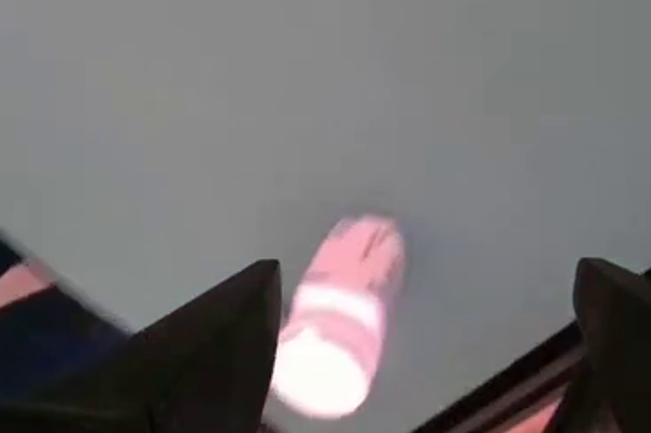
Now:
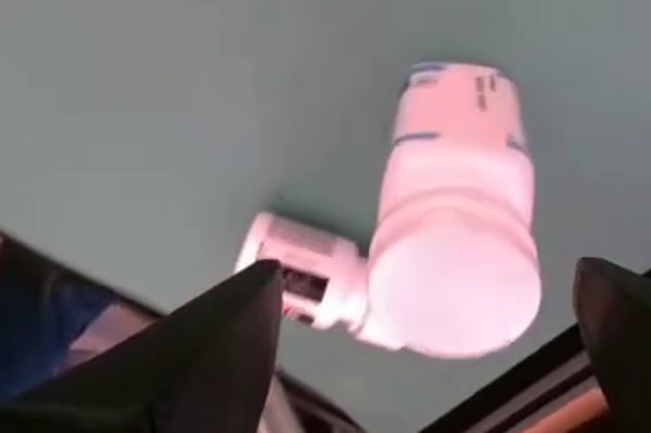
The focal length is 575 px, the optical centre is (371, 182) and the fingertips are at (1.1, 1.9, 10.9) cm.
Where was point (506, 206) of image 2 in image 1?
[361, 331]
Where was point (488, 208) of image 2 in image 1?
[346, 328]
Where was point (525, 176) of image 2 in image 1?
[378, 312]
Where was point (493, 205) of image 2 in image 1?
[351, 326]
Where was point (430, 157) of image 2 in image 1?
[318, 292]
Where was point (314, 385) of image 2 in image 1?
[283, 429]
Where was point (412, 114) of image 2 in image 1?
[321, 258]
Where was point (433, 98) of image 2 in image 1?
[337, 249]
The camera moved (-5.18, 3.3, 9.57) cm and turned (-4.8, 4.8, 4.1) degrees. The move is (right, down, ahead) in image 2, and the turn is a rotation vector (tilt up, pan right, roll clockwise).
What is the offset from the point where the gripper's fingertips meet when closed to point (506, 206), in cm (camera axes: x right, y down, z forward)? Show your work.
Same point in image 1: (361, 331)
Lens distortion: small
Corrected for the turn = (361, 331) rotated by (4.8, -4.8, -4.1) degrees = (322, 283)
Parallax in x = 322 − 506 = -184 px
Pixels from centre = 322 − 371 = -49 px
Depth = (focal length × move right − pixels from centre × move ahead) / parallax = (575 × (-5.18) − (-49) × 9.57) / (-184) = (-2978.5 − (-468.93)) / (-184) = -2509.57 / (-184) = 13.6 cm
Right of the camera = (x − centre x) × depth / focal length = (506 − 371) × 13.6 / 575 = 3.2 cm
Down from the camera = (y − centre y) × depth / focal length = (206 − 182) × 13.6 / 575 = 0.6 cm
From the fingertips = (right, down, depth) − fingertips = (3.2, 0.6, 13.6) − (1.1, 1.9, 10.9) = (2.1, -1.3, 2.7) cm
Would closing now pinch that exact spot? no
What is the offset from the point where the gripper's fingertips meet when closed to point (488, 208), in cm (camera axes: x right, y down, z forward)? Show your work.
Same point in image 1: (346, 328)
Lens distortion: small
Corrected for the turn = (346, 328) rotated by (4.8, -4.8, -4.1) degrees = (307, 282)
Parallax in x = 307 − 488 = -181 px
Pixels from centre = 307 − 371 = -64 px
Depth = (focal length × move right − pixels from centre × move ahead) / parallax = (575 × (-5.18) − (-64) × 9.57) / (-181) = (-2978.5 − (-612.48)) / (-181) = -2366.02 / (-181) = 13.1 cm
Right of the camera = (x − centre x) × depth / focal length = (488 − 371) × 13.1 / 575 = 2.7 cm
Down from the camera = (y − centre y) × depth / focal length = (208 − 182) × 13.1 / 575 = 0.6 cm
From the fingertips = (right, down, depth) − fingertips = (2.7, 0.6, 13.1) − (1.1, 1.9, 10.9) = (1.6, -1.3, 2.2) cm
Would closing now pinch that exact spot? no
